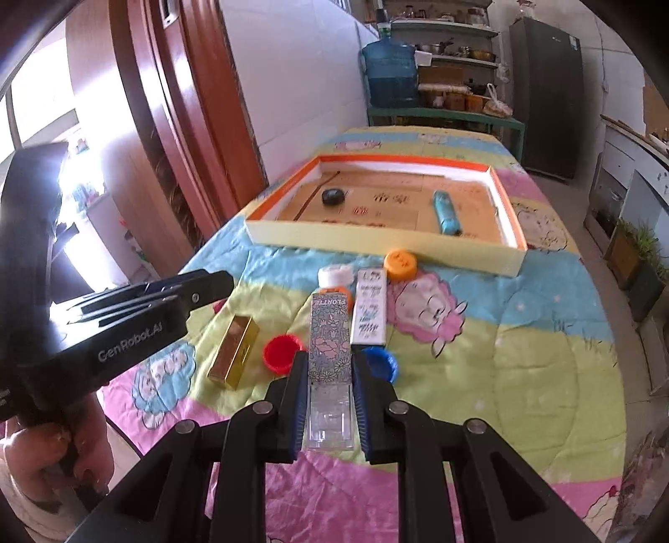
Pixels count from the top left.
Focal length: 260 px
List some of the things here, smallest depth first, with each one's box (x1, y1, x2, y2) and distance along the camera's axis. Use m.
- blue bottle cap: [363, 347, 398, 383]; 0.163 m
- white rectangular box: [350, 269, 387, 346]; 0.185 m
- red bottle cap: [263, 334, 304, 376]; 0.185 m
- shallow cardboard box: [246, 155, 527, 277]; 0.191 m
- gold rectangular box: [207, 315, 259, 389]; 0.191 m
- orange bottle white cap: [318, 264, 355, 289]; 0.216 m
- orange bottle cap: [384, 249, 417, 282]; 0.220 m
- teal tube: [433, 190, 462, 236]; 0.249 m

